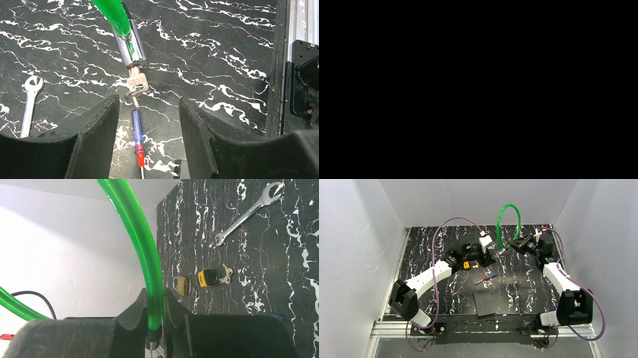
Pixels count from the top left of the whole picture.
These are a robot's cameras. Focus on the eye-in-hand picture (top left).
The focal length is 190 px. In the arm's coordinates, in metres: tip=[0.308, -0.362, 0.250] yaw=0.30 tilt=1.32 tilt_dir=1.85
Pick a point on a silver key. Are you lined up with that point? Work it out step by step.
Silver key: at (137, 84)
Spot straight below the gripper: (143, 136)
Offset right in the image ~ -0.009 m
Offset up in the image ~ 0.013 m
Image right, in the arm's axes = (cos(yaw), sin(yaw)) = (cos(0.30), sin(0.30)) = (0.955, 0.296)
Image up, in the arm's axes = (-sin(yaw), cos(yaw)) = (-0.296, 0.955)
Move = offset right * image right + offset up * image up = -0.009 * (0.955, 0.296) + 0.013 * (-0.296, 0.955) = (-0.012, 0.010) m
Target = tip + move = (0.308, -0.362) + (-0.012, 0.010) = (0.296, -0.352) m
Distance to move = sqrt((-0.012)**2 + 0.010**2) = 0.016 m
Lined up (within 0.02 m)? 0.016 < 0.02, so yes
